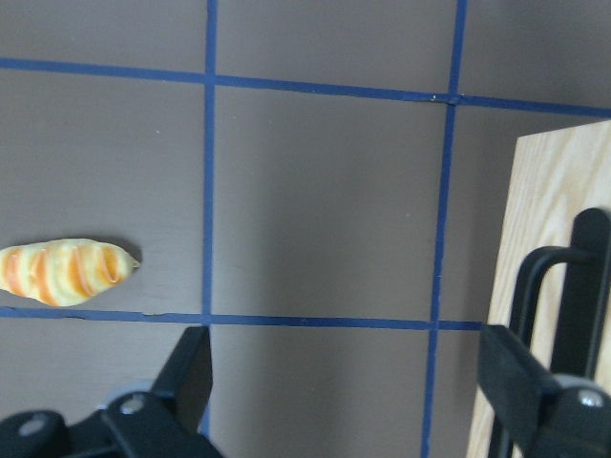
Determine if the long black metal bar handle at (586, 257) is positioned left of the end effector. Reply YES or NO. NO
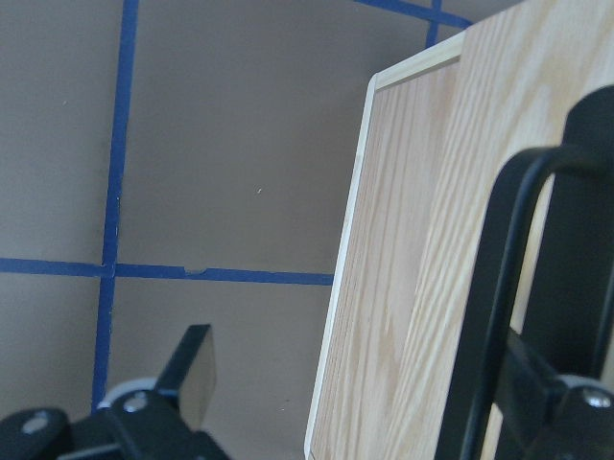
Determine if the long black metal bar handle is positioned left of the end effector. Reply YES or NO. NO
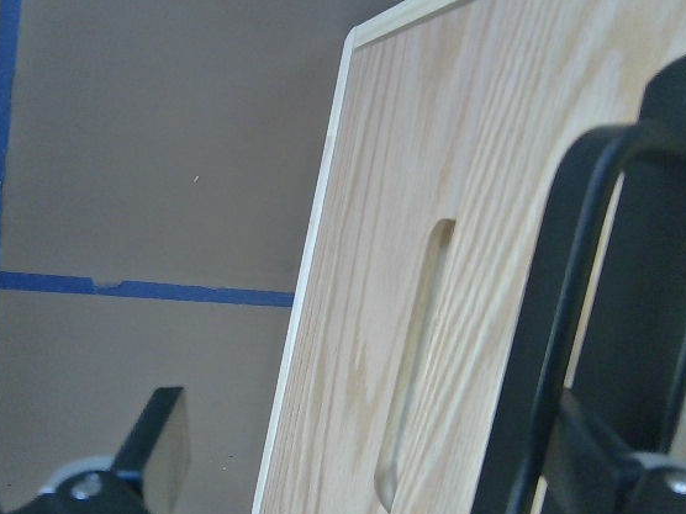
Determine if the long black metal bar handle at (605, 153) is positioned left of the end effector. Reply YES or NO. NO
